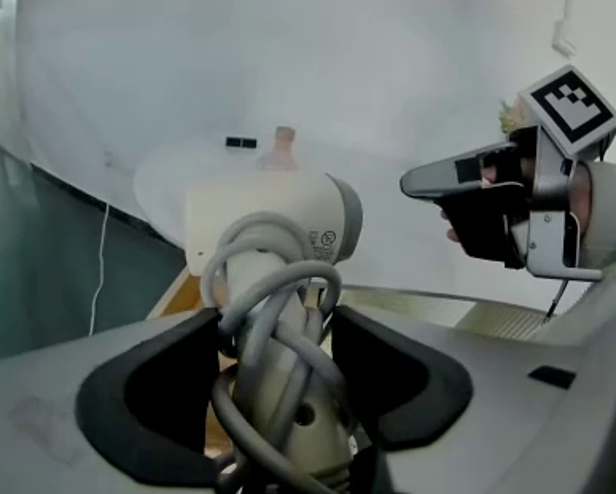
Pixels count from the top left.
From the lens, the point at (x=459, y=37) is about 18.7 in away.
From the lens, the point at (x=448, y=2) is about 16.5 in away.
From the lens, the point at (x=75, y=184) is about 44.1 in away.
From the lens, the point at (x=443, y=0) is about 16.5 in away.
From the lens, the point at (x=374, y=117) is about 25.9 in away.
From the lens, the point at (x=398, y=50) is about 20.9 in away.
